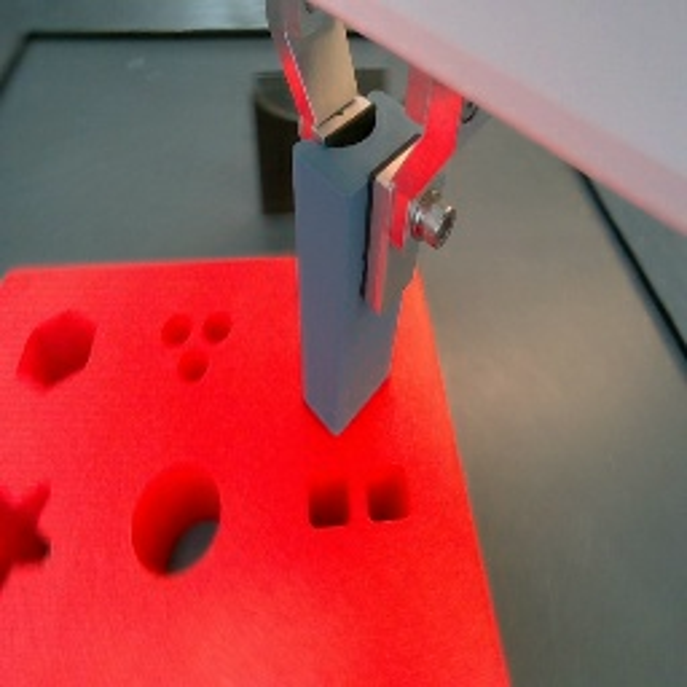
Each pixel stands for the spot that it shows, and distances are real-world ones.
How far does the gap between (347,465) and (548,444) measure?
0.138m

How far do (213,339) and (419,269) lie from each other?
0.160 meters

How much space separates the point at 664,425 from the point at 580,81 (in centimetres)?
26.6

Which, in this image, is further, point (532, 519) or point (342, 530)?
point (532, 519)

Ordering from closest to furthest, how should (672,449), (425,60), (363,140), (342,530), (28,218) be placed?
1. (425,60)
2. (363,140)
3. (342,530)
4. (672,449)
5. (28,218)

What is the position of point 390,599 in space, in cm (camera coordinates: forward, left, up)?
(15.8, -2.1, -7.2)

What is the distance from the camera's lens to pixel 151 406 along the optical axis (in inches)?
7.52

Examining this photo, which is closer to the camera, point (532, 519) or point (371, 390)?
point (371, 390)

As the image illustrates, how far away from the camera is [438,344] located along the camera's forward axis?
0.913 feet

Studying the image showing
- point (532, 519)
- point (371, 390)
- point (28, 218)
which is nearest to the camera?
point (371, 390)

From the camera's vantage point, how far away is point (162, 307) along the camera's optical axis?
0.717 feet

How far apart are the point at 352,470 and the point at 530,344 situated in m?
0.164

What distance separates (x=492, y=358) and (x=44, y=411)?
250 millimetres

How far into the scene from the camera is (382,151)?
12.5 centimetres

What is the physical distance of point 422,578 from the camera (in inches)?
6.38

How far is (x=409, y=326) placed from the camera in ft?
0.728

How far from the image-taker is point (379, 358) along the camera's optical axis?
18.5cm

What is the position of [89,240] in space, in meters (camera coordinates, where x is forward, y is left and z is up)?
(0.309, 0.182, 0.059)

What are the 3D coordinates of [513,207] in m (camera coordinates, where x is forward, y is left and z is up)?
(0.349, -0.149, 0.087)

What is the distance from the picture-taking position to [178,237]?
0.315 meters

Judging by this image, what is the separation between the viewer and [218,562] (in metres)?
0.161

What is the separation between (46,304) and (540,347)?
0.970 feet

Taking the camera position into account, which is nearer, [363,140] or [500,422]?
[363,140]
